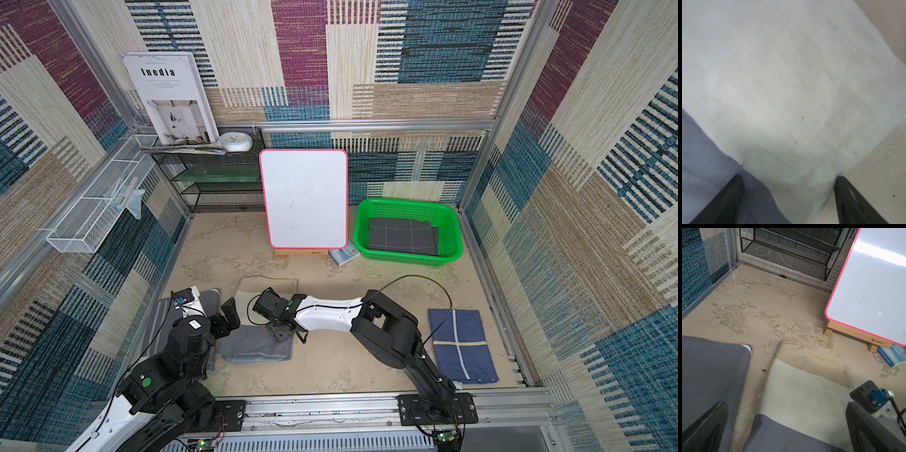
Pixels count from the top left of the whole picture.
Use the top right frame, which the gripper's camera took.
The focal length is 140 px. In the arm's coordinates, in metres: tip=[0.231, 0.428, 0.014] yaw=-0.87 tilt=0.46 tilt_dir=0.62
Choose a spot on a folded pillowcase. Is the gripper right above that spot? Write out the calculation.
Folded pillowcase: pixel (787, 83)
Going straight down, the gripper lands at: (790, 183)
Gap right in the picture: about -0.003 m
Gap up in the picture: about 0.066 m
Picture right, in the arm's axes = (cos(yaw), sin(yaw)) = (cos(-0.87), sin(-0.87)) = (0.645, -0.764)
Picture up, in the arm's axes = (-sin(yaw), cos(yaw)) = (0.764, 0.645)
Move = gap right * picture right + gap up * picture up = -0.003 * (0.645, -0.764) + 0.066 * (0.764, 0.645) = (0.048, 0.045) m
Goal = tip + move = (0.231, 0.428) + (0.048, 0.045) = (0.279, 0.473) m
Distance to move = sqrt(0.048^2 + 0.045^2) = 0.066 m
Lined up (within 0.02 m)? 0.066 >= 0.02, so no
